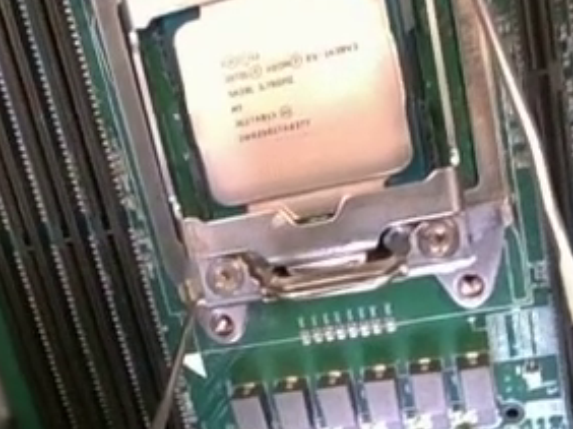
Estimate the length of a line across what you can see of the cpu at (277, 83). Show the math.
Physical size ≈ 4.3 cm
Edges: (185, 105), (399, 55)
Size in the image = √((399 − 185)² + (105 − 55)²) = 220 px
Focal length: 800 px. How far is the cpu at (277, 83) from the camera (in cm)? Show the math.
Distance from the camera = focal length × physical size / size in the image = 800 × 4.3 / 220 = 15.6 cm
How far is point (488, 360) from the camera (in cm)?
17.4
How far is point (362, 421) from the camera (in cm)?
18.7
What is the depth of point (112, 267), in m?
0.18
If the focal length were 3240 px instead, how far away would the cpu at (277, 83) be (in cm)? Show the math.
Distance from the camera = focal length × physical size / size in the image = 3240 × 4.3 / 220 = 63.3 cm
